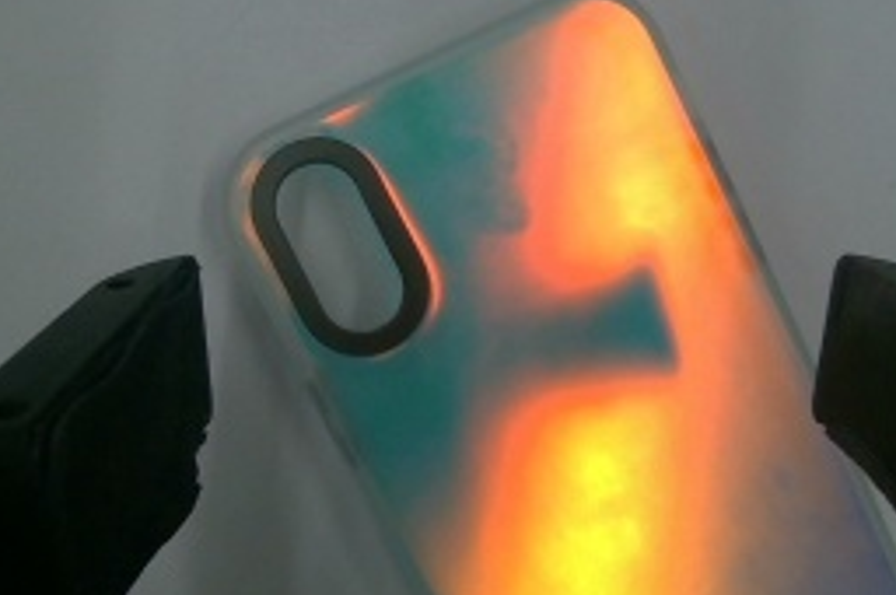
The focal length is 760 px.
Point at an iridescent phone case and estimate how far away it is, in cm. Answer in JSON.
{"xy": [575, 351], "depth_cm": 13.3}
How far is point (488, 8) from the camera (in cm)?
12.9
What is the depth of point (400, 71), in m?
0.13
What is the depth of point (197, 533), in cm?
12.2
